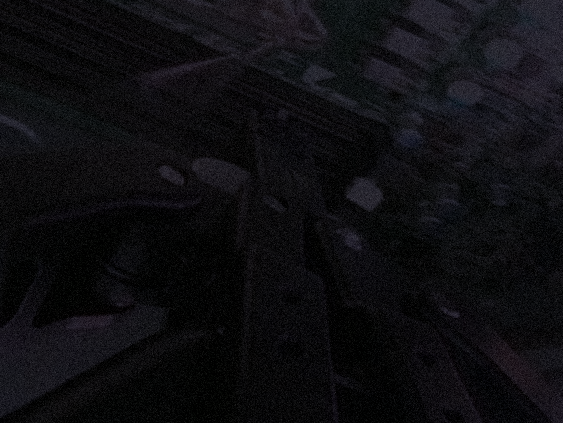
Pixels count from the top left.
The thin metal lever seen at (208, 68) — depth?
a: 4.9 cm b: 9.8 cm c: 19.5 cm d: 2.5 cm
c
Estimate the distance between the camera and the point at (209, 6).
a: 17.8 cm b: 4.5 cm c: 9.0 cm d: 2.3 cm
a
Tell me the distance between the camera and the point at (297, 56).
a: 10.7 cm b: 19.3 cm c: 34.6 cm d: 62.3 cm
b
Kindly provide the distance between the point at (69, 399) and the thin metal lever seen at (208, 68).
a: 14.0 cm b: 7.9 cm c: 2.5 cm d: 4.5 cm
a
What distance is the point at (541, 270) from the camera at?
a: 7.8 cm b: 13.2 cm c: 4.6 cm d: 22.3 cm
d
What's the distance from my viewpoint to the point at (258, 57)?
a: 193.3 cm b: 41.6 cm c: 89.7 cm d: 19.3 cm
d
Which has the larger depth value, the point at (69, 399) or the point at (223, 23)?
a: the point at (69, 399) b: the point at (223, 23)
b
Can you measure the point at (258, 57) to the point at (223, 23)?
1.5 cm
